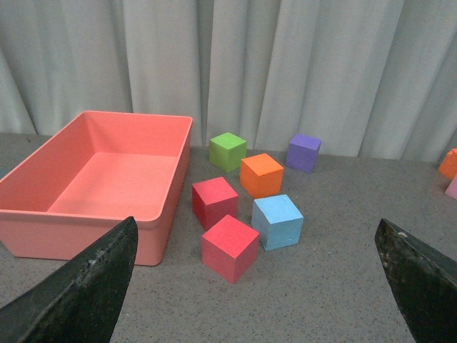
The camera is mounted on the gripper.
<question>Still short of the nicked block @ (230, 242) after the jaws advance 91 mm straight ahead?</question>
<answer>Yes.</answer>
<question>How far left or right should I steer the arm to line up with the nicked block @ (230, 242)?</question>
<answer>6 mm left.</answer>
